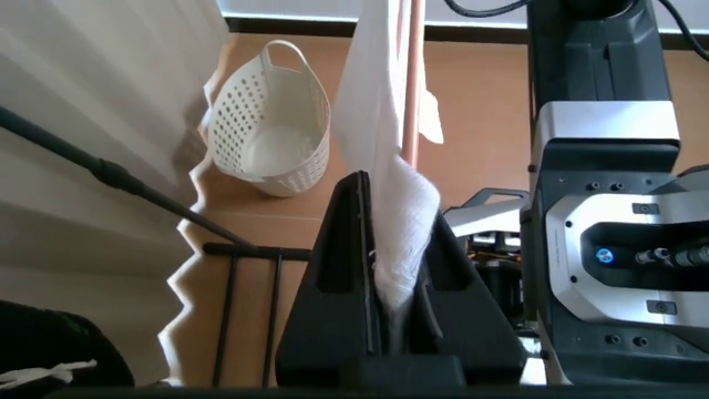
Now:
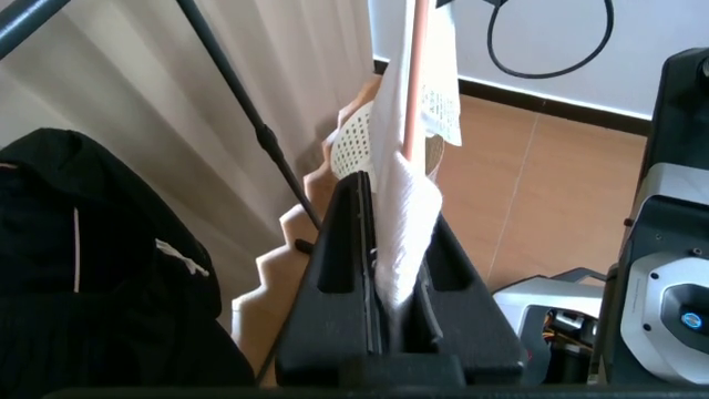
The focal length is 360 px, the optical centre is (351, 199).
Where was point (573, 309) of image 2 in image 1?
[486, 230]
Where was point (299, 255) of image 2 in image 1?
[213, 258]
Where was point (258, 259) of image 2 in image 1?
[170, 279]
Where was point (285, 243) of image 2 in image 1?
[193, 252]
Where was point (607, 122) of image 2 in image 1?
[474, 36]
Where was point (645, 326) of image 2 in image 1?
[572, 278]
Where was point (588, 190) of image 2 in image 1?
[473, 107]
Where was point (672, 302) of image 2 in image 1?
[587, 244]
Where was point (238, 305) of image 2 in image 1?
[164, 336]
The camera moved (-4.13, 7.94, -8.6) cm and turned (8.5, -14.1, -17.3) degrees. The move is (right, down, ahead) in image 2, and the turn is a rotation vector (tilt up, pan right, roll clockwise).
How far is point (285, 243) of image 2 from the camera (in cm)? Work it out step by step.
In image 1: (193, 252)
Lens distortion: small
Corrected for the turn = (193, 252) rotated by (-8.5, 14.1, 17.3) degrees = (271, 267)
Parallax in y = 267 − 243 = 24 px
Pixels from centre = 267 − 199 = 68 px
Depth = (focal length × move down − pixels from centre × move ahead) / parallax = (360 × 7.94 − 68 × (-8.6)) / 24 = (2858.4 − (-584.8)) / 24 = 3443.2 / 24 = 143.5 cm
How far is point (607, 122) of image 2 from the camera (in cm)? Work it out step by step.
In image 1: (474, 36)
Lens distortion: small
Corrected for the turn = (474, 36) rotated by (-8.5, 14.1, 17.3) degrees = (615, 139)
Parallax in y = 139 − 122 = 17 px
Pixels from centre = 139 − 199 = -60 px
Depth = (focal length × move down − pixels from centre × move ahead) / parallax = (360 × 7.94 − (-60) × (-8.6)) / 17 = (2858.4 − 516) / 17 = 2342.4 / 17 = 137.8 cm
